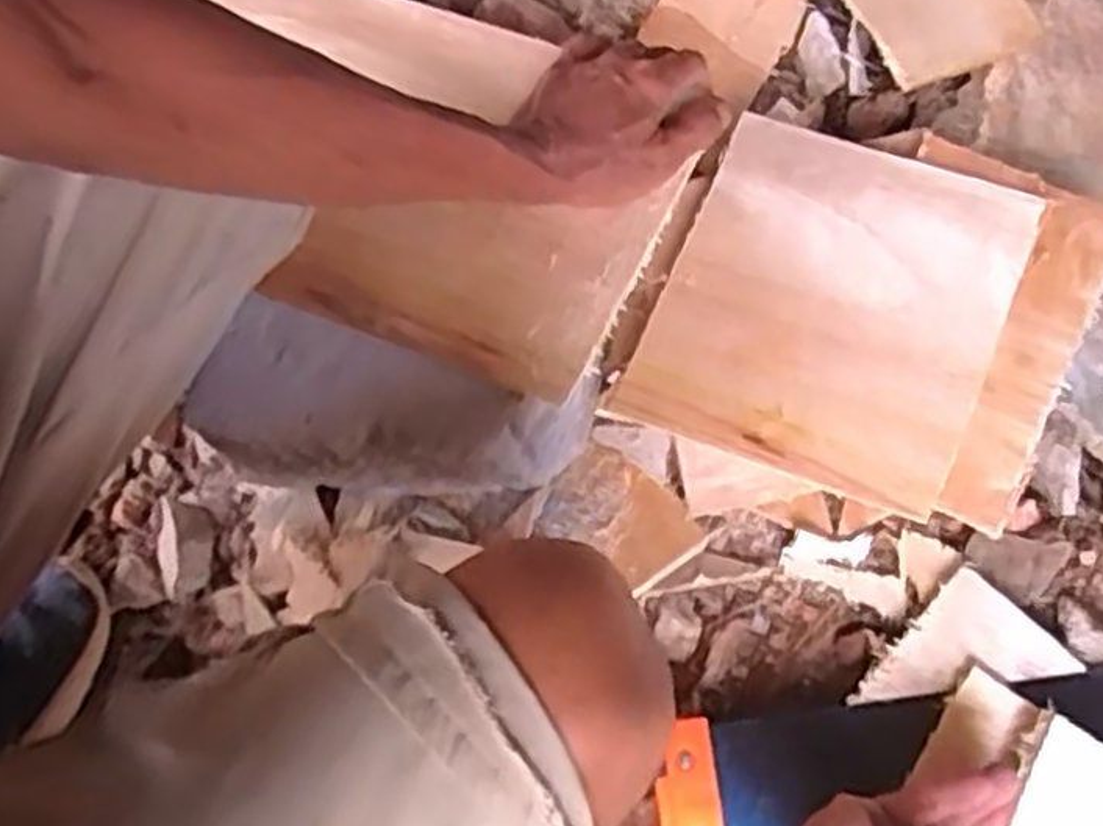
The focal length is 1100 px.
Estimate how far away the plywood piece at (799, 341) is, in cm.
64.6
